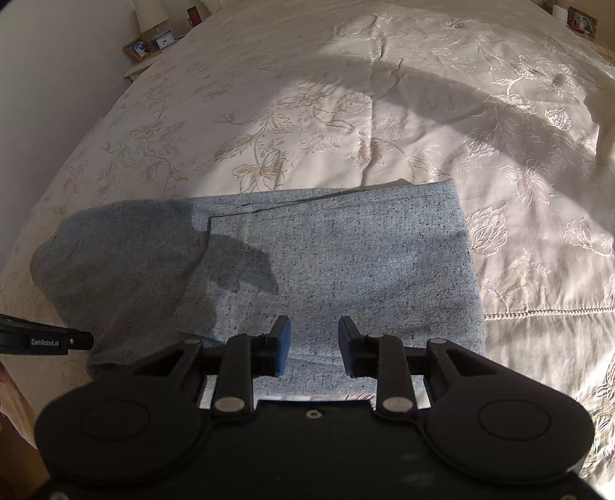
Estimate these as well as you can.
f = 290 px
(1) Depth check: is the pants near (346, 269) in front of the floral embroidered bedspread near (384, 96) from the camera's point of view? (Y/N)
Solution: Y
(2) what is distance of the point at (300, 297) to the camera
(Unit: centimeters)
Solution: Maybe 25.7 centimeters.
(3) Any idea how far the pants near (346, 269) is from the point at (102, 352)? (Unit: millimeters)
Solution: ~278 millimeters
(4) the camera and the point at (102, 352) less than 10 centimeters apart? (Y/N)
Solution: N
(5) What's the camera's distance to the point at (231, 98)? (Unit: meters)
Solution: It's 0.474 meters away.
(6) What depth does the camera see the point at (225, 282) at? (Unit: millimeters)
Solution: I'd estimate 274 millimeters.
